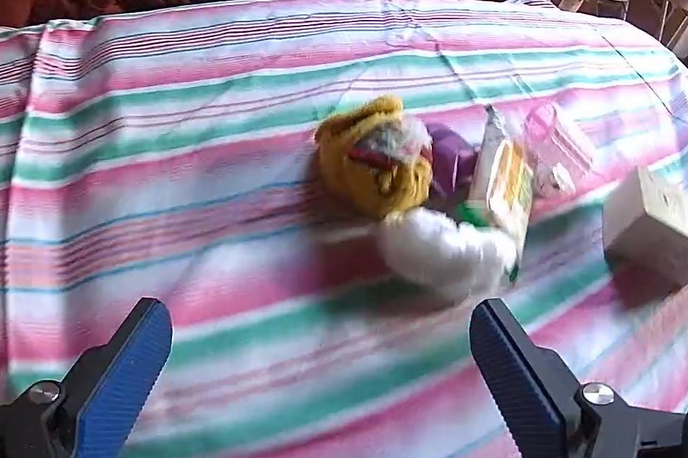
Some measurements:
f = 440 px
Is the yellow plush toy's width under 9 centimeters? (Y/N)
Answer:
Y
